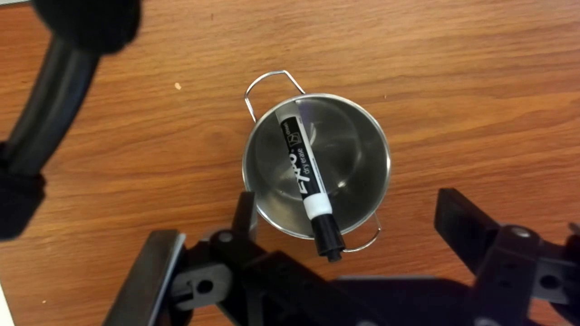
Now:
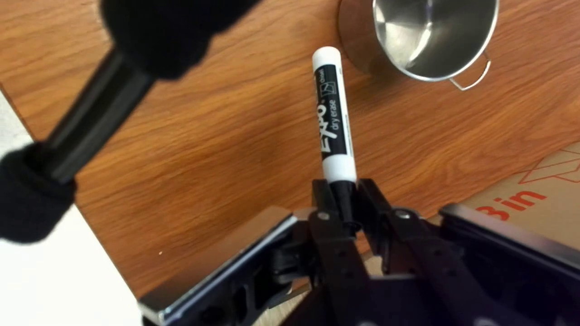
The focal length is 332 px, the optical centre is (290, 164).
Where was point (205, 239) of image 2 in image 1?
[86, 302]
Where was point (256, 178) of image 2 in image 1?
hidden
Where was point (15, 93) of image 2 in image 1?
out of view
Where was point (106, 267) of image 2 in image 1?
out of view
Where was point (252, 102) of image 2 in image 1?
[156, 193]
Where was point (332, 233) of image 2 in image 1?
on the gripper
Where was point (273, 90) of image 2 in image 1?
[178, 187]
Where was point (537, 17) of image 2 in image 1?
[495, 179]
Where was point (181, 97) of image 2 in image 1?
[90, 174]
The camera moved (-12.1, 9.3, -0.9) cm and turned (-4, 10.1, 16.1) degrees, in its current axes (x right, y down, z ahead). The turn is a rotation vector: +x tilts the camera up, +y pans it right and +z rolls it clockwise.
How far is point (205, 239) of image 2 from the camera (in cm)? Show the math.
Same point in image 1: (86, 302)
Lens distortion: small
With the camera's turn undone = (86, 302) rotated by (4, -10.1, -16.1) degrees = (55, 354)
Parallax in x = 55 − 205 = -150 px
Pixels from centre = 55 − 290 = -235 px
Depth = (focal length × move right − pixels from centre × move ahead) / parallax = (332 × (-12.1) − (-235) × (-0.9)) / (-150) = (-4017.2 − 211.5) / (-150) = -4228.7 / (-150) = 28.2 cm
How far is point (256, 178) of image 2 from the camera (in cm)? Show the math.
Same point in image 1: hidden, so can't triangulate
Depth by eye ≈ 28.1 cm
